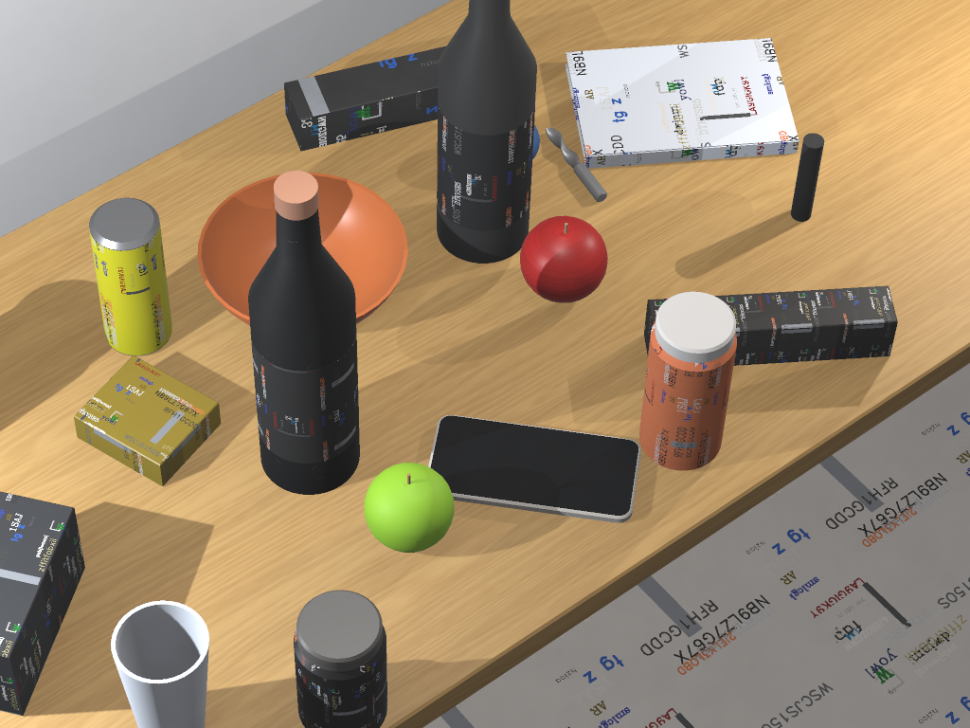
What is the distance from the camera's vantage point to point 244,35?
243.3cm

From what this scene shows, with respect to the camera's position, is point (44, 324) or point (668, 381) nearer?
point (668, 381)

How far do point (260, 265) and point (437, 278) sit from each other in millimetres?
144

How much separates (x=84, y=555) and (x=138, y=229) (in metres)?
0.25

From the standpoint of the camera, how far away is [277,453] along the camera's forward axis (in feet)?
6.20

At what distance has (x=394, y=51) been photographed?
2217mm

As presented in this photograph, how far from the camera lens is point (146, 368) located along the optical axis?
1955 millimetres

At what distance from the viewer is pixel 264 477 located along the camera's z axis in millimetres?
1927

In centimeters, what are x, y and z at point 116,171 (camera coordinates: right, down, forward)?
(-35.5, -18.6, 244.0)

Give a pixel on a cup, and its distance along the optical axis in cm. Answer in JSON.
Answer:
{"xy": [162, 655], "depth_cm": 176.4}

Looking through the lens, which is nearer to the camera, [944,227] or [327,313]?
[327,313]

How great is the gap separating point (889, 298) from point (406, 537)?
1.444ft

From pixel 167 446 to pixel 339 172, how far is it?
0.33 meters

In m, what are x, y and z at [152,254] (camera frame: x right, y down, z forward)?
(-0.251, -0.083, 1.915)

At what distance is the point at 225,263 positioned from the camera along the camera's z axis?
2033mm

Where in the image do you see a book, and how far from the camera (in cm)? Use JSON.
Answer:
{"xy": [680, 103], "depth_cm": 216.3}

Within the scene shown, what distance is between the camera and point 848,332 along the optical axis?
1.98m

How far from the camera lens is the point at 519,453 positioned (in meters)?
1.94

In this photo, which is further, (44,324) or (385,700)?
(44,324)
